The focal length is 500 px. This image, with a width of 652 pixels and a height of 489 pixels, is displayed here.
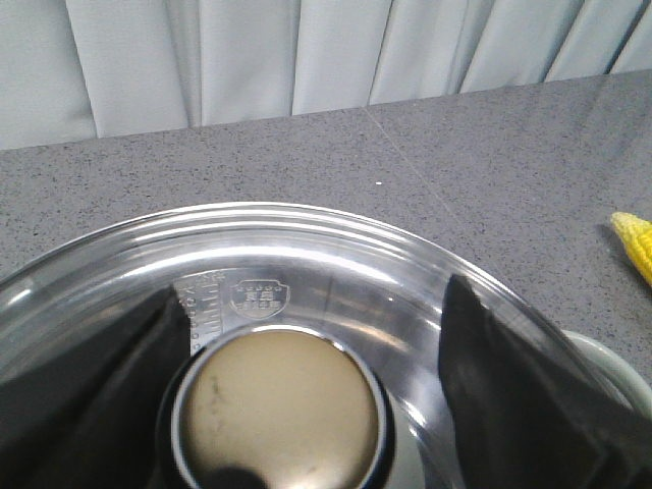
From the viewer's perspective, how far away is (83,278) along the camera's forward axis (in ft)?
0.597

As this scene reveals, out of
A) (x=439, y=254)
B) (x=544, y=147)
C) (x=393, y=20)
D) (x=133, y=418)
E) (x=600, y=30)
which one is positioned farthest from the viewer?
(x=600, y=30)

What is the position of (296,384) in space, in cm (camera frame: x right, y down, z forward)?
(-0.6, 3.2, 9.8)

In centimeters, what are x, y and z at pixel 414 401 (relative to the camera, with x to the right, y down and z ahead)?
(3.6, 7.4, 20.6)

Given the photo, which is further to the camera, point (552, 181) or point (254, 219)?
point (552, 181)

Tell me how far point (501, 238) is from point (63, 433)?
1.340 feet

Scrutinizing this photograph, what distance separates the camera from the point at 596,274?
16.28 inches

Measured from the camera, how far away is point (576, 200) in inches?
19.07

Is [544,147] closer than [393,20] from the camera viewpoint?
No

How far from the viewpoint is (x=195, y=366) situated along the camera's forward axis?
100mm

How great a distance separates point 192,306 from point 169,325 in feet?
0.329

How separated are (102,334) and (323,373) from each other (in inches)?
1.65

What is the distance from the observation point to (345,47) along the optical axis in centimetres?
49.5

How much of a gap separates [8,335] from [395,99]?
486 millimetres

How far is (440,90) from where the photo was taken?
60.1cm

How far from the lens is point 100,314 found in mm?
183

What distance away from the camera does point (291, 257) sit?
20.9cm

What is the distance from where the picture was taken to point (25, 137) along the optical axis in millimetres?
427

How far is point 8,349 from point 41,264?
0.033 meters

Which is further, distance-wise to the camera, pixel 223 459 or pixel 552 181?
pixel 552 181

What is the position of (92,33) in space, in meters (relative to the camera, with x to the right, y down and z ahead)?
(-0.178, -0.143, 0.382)

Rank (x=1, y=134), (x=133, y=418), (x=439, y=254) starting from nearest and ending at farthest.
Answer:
1. (x=133, y=418)
2. (x=439, y=254)
3. (x=1, y=134)

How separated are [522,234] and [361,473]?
38.8 cm
